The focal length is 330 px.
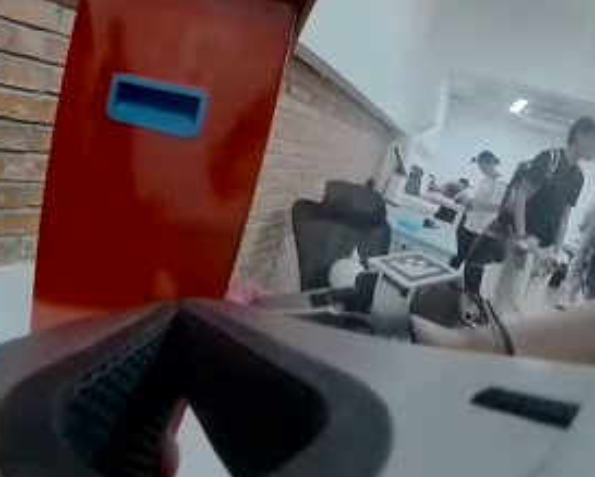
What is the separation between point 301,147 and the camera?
1.495m

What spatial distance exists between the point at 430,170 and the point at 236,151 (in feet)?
13.078

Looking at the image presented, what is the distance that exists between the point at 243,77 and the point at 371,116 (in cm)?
233.0

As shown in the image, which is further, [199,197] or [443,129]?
[443,129]

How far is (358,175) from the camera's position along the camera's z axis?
8.515 ft

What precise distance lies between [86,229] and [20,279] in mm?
446

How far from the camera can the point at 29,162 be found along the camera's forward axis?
461 millimetres

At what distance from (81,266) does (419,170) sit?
386.8 centimetres

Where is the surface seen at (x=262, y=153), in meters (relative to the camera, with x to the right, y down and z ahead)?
(-0.024, -0.061, 0.238)

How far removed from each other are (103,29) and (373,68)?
1.617 metres

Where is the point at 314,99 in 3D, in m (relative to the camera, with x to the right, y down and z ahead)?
(0.103, -0.606, 1.421)

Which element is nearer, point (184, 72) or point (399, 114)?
point (184, 72)

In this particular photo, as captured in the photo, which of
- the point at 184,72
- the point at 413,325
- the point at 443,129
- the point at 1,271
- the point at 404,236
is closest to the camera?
the point at 184,72

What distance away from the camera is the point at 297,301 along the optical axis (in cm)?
30.9

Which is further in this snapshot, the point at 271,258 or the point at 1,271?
the point at 271,258

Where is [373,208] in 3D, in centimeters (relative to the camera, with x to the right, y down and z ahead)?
(34.3, -12.8, 156.0)

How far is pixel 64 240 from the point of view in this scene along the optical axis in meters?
0.243

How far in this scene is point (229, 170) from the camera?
0.238 meters

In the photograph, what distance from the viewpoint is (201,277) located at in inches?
10.49

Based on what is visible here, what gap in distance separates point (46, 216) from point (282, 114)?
43.32 inches

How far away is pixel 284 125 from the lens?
1.272m

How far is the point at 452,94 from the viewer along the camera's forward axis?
3456 mm

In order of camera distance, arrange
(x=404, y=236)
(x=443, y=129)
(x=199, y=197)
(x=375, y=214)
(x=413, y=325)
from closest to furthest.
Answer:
(x=199, y=197), (x=413, y=325), (x=375, y=214), (x=404, y=236), (x=443, y=129)
